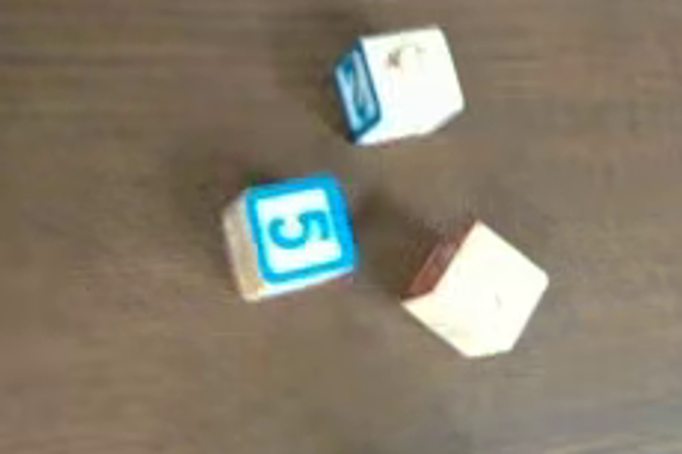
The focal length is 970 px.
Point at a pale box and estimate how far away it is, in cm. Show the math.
Position in the image: (395, 72)
Edges: (341, 99), (454, 71)
Apparent size = sqrt((454 - 341)^2 + (99 - 71)^2) = 116 px
True size: about 4.0 cm
Distance from the camera = focal length * true size / apparent size = 970 * 4.0 / 116 = 33.4 cm
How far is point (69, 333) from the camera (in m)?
0.293
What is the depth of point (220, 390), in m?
0.302
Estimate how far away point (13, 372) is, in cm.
28.4
